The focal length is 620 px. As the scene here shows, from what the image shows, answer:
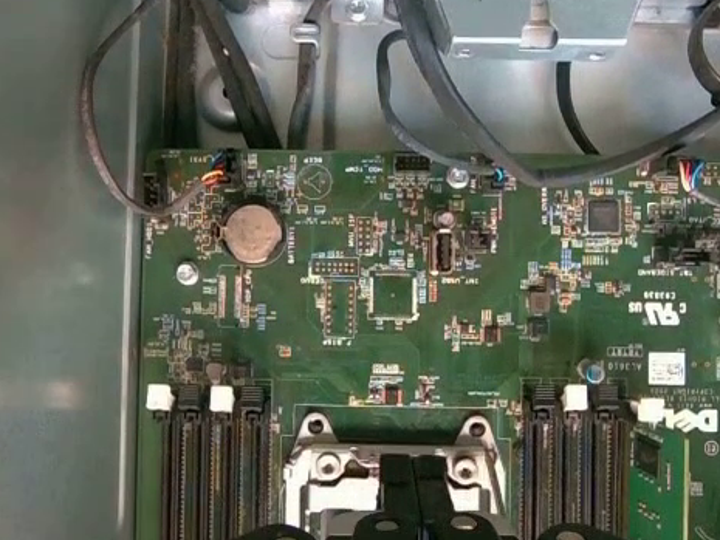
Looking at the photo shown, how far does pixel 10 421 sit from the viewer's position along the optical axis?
5.90 inches

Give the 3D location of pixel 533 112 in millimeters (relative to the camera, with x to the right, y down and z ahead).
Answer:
(65, -59, 227)

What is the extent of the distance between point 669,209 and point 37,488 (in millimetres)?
213

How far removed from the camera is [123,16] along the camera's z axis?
0.664 feet

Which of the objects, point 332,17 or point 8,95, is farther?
point 332,17

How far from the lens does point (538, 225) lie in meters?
0.214

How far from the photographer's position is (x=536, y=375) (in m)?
0.214

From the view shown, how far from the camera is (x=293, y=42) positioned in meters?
0.235

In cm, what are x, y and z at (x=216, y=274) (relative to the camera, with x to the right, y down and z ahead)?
(-5.0, 0.2, 21.8)

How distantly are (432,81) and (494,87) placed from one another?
8.3 cm

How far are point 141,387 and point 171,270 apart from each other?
42 millimetres

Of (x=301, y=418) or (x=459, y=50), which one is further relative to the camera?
(x=301, y=418)

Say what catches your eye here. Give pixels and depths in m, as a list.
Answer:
- green circuit board [352, 345]: 0.216 m
- grey computer case wall [11, 252]: 0.148 m

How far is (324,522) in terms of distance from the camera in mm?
210

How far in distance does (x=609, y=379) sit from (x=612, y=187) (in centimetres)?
6.7

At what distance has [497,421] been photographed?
0.703 ft

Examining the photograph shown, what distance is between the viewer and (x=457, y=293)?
215mm

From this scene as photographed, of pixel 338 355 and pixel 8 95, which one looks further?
pixel 338 355
